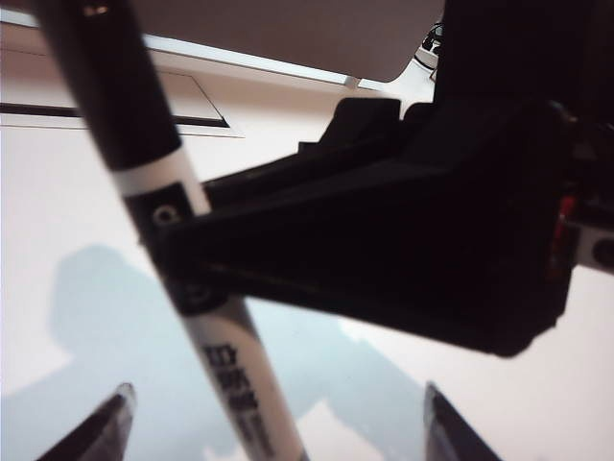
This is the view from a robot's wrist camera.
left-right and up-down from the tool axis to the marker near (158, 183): 1.9 cm to the left, 4.9 cm up
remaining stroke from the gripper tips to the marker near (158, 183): 0.8 cm
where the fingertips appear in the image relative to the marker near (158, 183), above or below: below
